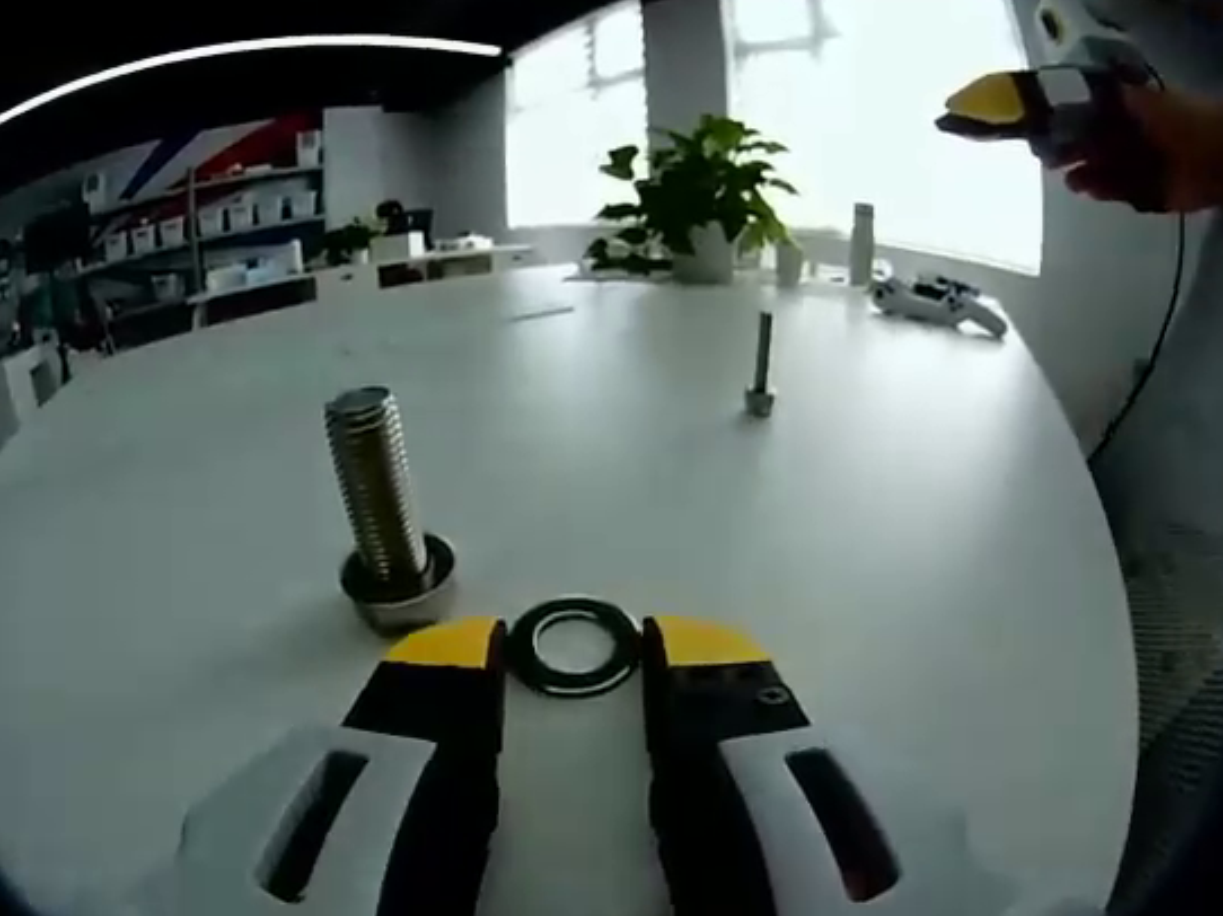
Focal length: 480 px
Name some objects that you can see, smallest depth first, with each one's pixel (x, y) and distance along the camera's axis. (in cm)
metal bolt: [362, 425]; 10.1 cm
metal bolt: [759, 400]; 25.1 cm
white game controller: [942, 301]; 55.5 cm
green potted plant: [700, 201]; 77.5 cm
clear bottle: [863, 238]; 90.3 cm
green potted plant: [350, 242]; 288.2 cm

